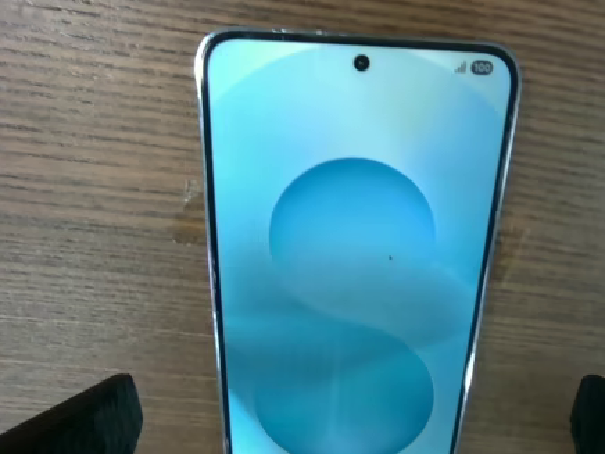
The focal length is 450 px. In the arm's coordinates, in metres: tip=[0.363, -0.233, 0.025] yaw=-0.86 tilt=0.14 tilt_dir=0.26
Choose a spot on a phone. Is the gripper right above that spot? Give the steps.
Phone: pixel (360, 253)
Going straight down, the gripper lands at: (351, 329)
Error right in the image: about 0.002 m
Error up in the image: about 0.022 m
Image right, in the arm's axes = (cos(yaw), sin(yaw)) = (cos(-0.86), sin(-0.86)) = (0.652, -0.758)
Image up, in the arm's axes = (-sin(yaw), cos(yaw)) = (0.758, 0.652)
Move = error right * image right + error up * image up = 0.002 * (0.652, -0.758) + 0.022 * (0.758, 0.652) = (0.018, 0.013) m
Goal = tip + move = (0.363, -0.233) + (0.018, 0.013) = (0.381, -0.220) m
Distance to move = sqrt(0.018^2 + 0.013^2) = 0.022 m
Lined up (within 0.02 m)? 0.022 >= 0.02, so no
